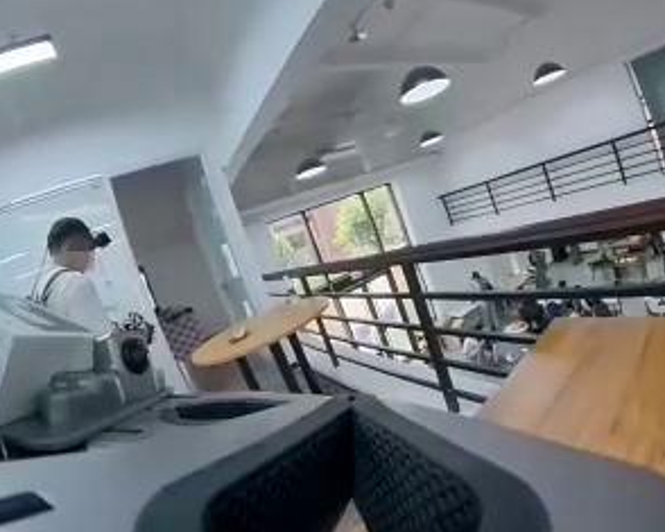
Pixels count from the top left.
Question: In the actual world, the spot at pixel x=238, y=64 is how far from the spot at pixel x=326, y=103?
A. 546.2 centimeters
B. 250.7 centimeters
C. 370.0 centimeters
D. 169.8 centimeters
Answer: C

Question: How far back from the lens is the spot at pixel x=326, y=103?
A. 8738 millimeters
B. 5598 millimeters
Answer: B

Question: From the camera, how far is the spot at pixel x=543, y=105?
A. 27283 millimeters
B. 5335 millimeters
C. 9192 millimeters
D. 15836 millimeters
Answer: B

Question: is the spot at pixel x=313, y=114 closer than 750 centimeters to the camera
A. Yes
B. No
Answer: A

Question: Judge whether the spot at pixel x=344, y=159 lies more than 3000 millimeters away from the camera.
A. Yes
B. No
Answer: A

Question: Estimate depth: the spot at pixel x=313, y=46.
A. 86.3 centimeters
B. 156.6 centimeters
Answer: B

